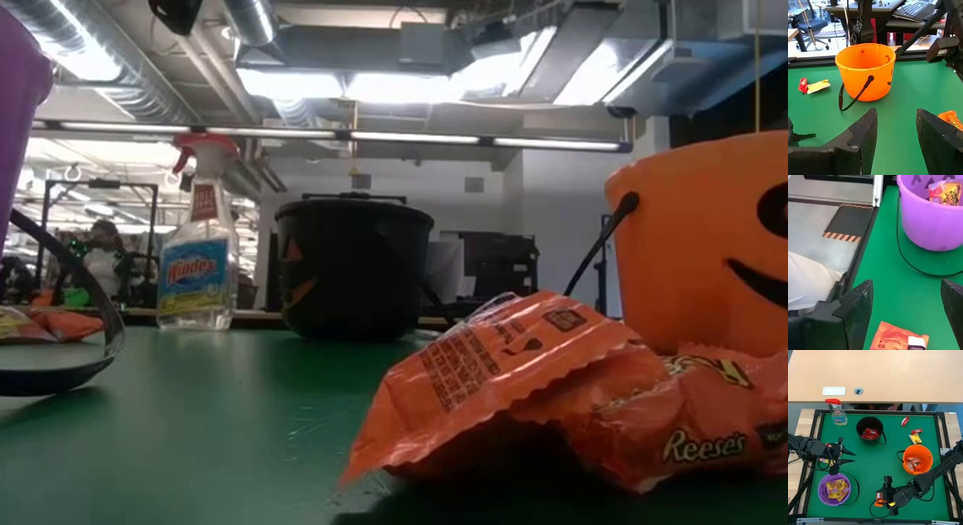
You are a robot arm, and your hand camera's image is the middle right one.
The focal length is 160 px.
The flat orange packet at pixel (x=899, y=338) is located 15.0 cm from the end effector's fingertips.
